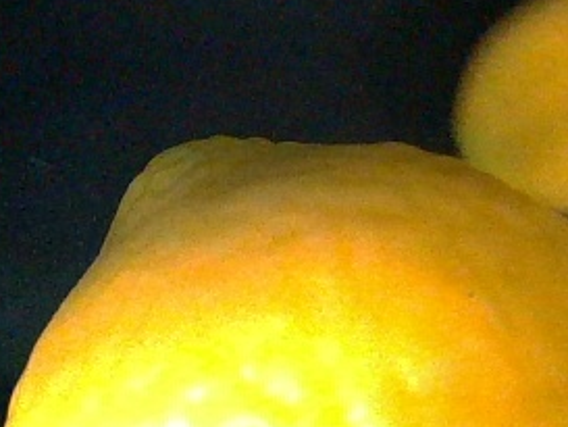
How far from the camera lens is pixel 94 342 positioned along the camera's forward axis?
6.3 centimetres

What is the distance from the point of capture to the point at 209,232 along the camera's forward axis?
65 mm

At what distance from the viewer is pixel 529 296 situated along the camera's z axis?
0.06 meters

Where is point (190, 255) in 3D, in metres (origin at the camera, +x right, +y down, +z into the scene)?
(-0.007, 0.003, 0.064)

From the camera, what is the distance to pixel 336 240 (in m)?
0.06

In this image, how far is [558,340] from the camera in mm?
60

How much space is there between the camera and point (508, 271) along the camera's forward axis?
0.06m

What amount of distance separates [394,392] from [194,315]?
0.051 ft

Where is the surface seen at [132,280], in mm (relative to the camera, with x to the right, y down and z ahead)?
(-12, 5, 65)

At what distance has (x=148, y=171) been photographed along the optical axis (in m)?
0.10

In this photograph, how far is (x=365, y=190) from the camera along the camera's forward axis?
0.217 ft

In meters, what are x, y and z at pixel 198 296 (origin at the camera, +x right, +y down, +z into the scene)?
(-0.006, 0.006, 0.061)

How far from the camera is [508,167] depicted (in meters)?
0.19
